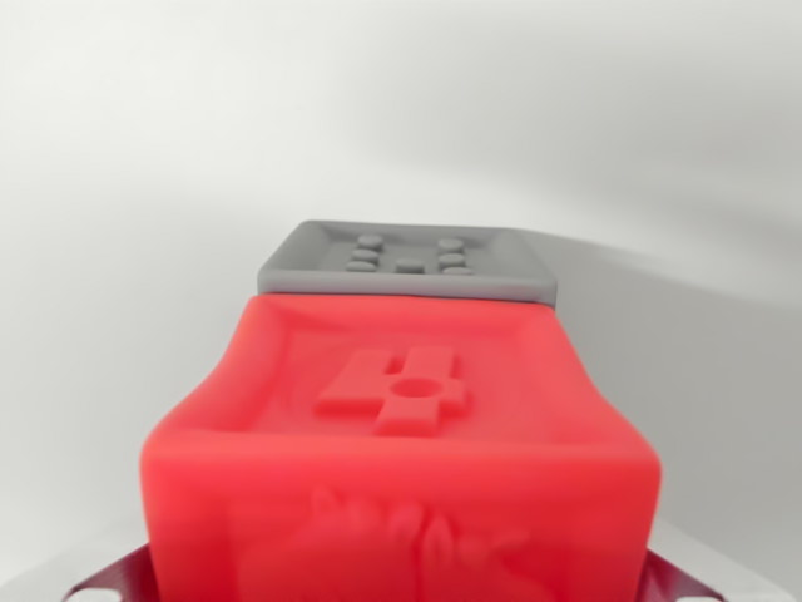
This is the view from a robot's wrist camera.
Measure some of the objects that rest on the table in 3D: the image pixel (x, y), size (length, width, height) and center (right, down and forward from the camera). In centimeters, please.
- gray soft block: [318, 256], [5.5, 0.6, 5.4], [0.3, -1.0, 13.9] cm

